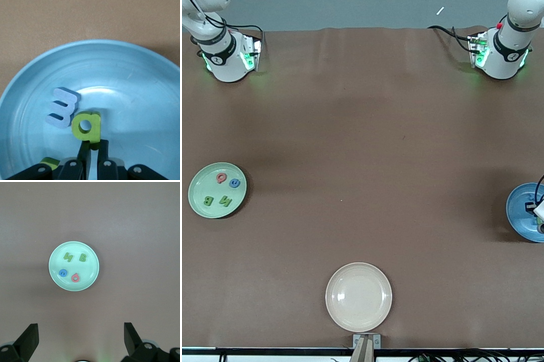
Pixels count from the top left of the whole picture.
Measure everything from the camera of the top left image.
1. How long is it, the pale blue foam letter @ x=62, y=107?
Best guess, 3.8 centimetres.
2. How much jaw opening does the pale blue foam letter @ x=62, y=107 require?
The pale blue foam letter @ x=62, y=107: about 2.4 centimetres.
